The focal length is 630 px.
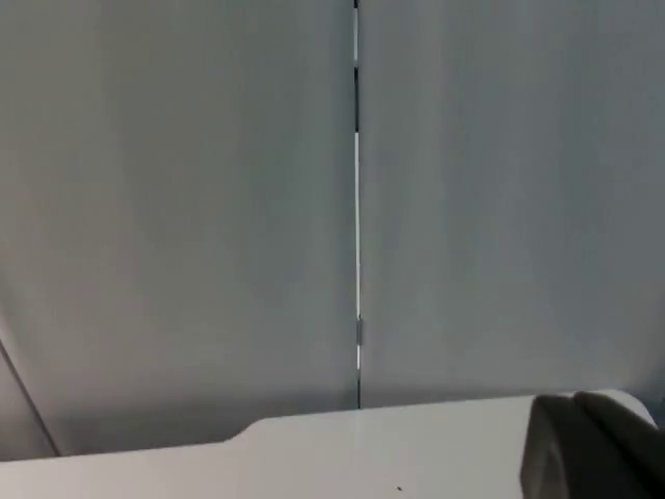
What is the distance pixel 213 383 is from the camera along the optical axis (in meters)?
0.780

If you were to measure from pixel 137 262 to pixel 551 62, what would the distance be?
1.436 ft

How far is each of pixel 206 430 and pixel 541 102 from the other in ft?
1.888

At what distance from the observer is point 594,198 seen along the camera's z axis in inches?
25.21

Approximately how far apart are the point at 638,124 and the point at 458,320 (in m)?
0.278

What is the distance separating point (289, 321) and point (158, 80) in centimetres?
30.3

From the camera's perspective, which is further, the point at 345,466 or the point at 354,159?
the point at 345,466

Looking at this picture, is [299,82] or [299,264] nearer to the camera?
[299,82]

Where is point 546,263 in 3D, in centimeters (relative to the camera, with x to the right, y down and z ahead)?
(23.3, -0.5, 69.0)

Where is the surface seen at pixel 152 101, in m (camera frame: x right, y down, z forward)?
(-0.154, -0.144, 0.550)

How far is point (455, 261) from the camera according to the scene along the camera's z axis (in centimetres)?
68.0

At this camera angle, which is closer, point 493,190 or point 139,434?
point 493,190

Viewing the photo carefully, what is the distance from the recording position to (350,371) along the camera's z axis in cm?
78.3

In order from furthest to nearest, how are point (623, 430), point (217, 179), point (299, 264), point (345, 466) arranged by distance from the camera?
1. point (345, 466)
2. point (299, 264)
3. point (217, 179)
4. point (623, 430)

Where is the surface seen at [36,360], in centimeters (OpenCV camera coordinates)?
(-33.8, 10.6, 73.3)

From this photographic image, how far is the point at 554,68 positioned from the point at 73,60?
0.405 metres

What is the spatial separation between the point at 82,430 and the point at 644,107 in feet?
2.423

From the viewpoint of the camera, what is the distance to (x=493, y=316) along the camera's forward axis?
2.414 ft

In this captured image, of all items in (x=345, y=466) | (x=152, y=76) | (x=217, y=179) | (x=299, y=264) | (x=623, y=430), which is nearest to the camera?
(x=623, y=430)

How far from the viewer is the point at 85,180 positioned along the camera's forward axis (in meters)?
0.593

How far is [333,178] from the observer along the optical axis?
1.991ft

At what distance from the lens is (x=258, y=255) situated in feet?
2.162

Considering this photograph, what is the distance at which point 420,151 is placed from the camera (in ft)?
1.949
